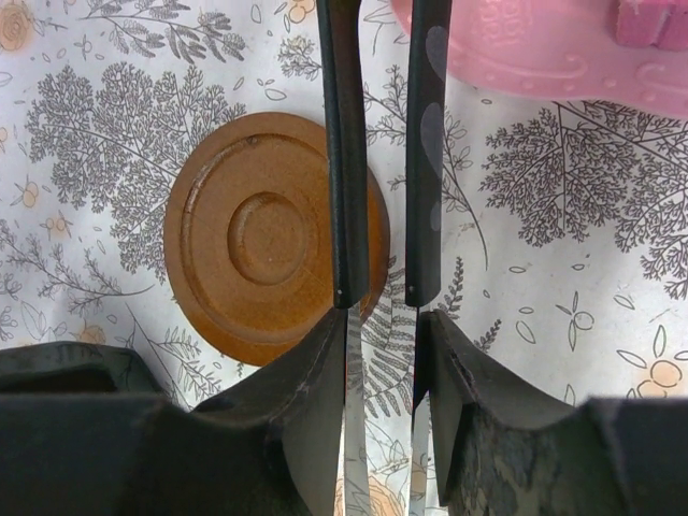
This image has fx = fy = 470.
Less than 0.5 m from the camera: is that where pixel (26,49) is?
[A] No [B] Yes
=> [B]
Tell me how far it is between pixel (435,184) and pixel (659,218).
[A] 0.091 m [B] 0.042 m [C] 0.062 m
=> [A]
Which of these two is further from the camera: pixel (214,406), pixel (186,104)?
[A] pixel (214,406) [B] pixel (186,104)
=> [B]
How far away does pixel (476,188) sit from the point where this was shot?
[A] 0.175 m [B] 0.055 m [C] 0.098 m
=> [A]
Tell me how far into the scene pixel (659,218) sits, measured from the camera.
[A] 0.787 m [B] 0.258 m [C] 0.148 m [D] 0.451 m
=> [C]
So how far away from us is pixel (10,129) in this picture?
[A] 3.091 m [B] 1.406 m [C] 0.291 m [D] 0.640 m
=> [C]
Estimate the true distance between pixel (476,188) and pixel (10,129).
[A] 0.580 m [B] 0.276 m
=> [B]
